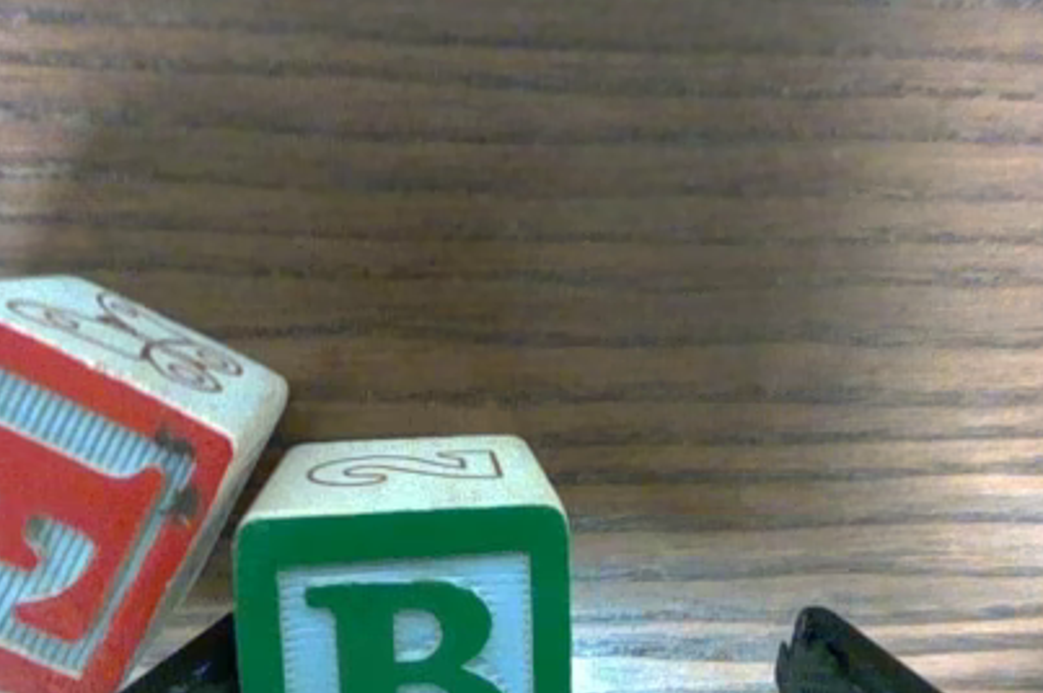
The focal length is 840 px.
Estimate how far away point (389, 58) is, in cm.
9.7
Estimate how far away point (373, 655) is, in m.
0.074
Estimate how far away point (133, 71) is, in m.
0.094
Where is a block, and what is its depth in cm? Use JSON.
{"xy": [405, 531], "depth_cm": 7.4}
